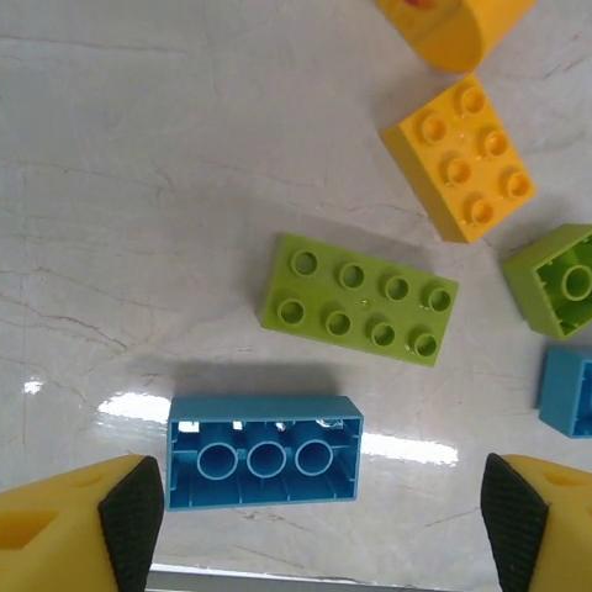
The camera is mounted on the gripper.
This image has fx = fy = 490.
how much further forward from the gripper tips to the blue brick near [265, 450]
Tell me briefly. Still 5.8 cm.
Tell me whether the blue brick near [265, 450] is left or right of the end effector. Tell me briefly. Hmm, left.
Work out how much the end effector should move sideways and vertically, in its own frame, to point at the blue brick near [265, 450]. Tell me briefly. Move 1.9 cm left and 4.8 cm down.
